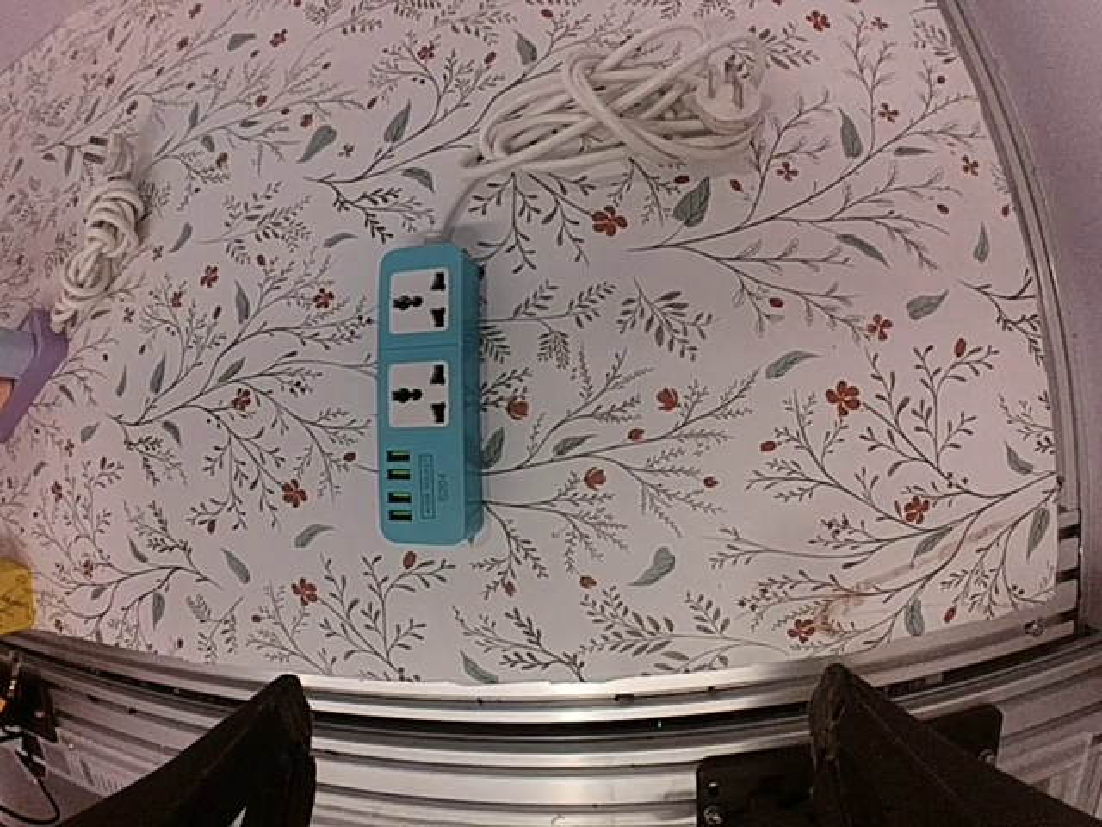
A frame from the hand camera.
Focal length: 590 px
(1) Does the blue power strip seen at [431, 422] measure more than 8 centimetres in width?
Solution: no
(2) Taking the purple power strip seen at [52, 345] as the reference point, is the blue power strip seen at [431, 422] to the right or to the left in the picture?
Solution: right
